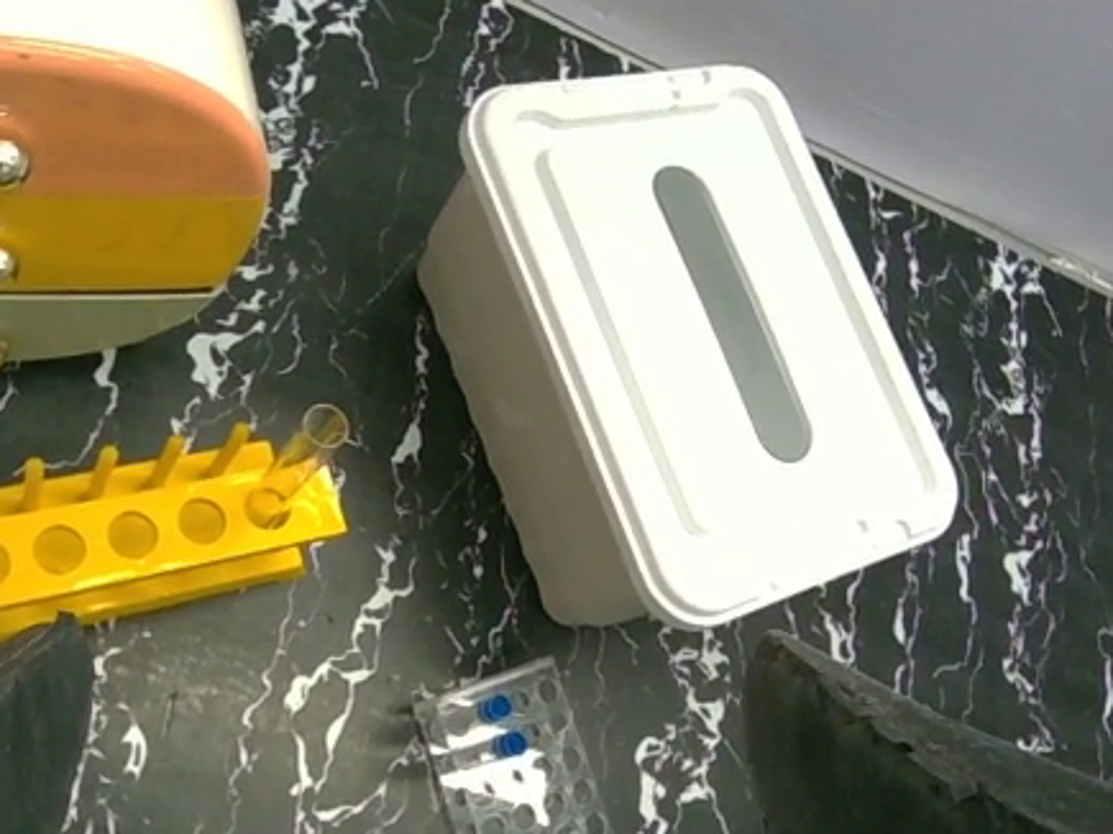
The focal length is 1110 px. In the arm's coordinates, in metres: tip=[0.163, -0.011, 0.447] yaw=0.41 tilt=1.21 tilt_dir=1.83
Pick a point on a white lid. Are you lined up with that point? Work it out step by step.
White lid: pixel (745, 405)
Where the gripper would land if lowered vertically: (82, 794)
Offset right in the picture ≈ 0.290 m
Offset up in the picture ≈ 0.188 m
Picture right, in the arm's axes = (cos(yaw), sin(yaw)) = (cos(0.41), sin(0.41)) = (0.917, 0.399)
Picture up, in the arm's axes = (-sin(yaw), cos(yaw)) = (-0.399, 0.917)
Move = offset right × picture right + offset up × picture up = 0.290 × (0.917, 0.399) + 0.188 × (-0.399, 0.917) = (0.191, 0.288) m
Target = tip + move = (0.163, -0.011) + (0.191, 0.288) = (0.354, 0.277) m
Distance to move = √(0.191² + 0.288²) = 0.346 m
Lined up (within 0.02 m)? 0.346 ≥ 0.02, so no
